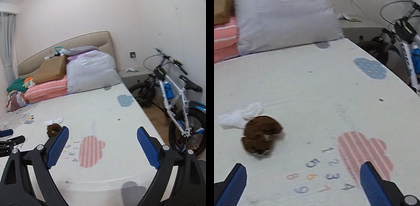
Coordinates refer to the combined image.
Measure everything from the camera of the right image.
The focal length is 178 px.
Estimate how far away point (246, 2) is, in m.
0.64
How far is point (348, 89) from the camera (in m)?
0.52
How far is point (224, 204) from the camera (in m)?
0.08
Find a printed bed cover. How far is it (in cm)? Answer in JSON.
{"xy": [359, 111], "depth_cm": 45.3}
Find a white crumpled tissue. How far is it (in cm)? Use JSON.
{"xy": [241, 118], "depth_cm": 42.2}
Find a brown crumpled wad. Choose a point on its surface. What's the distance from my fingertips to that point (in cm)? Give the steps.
Where the fingertips would meet: pixel (302, 165), depth: about 13.1 cm
Brown crumpled wad: pixel (261, 138), depth: about 34.8 cm
Forward = object depth - fingertip depth = 34.8 - 13.1 = 21.7 cm
Right of the fingertips: about -8.3 cm
Down from the fingertips: about 0.4 cm
Distance = sqrt(forward^2 + right^2 + down^2) = sqrt(21.7^2 + (-8.3)^2 + 0.4^2) = 23.2 cm
